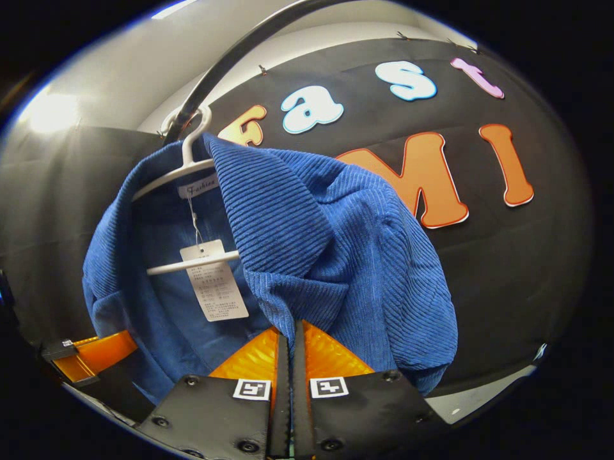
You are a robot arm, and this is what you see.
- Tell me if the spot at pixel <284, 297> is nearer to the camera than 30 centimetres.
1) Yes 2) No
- 1
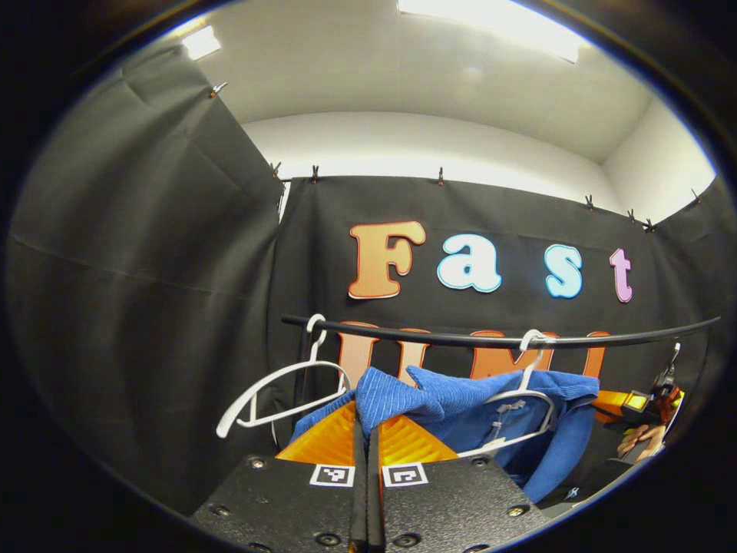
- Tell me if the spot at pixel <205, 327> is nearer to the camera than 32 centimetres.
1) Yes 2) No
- 2
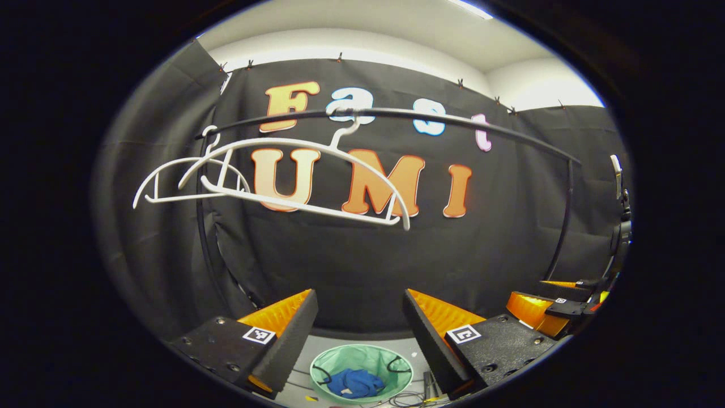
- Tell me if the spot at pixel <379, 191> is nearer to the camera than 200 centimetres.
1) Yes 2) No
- 1
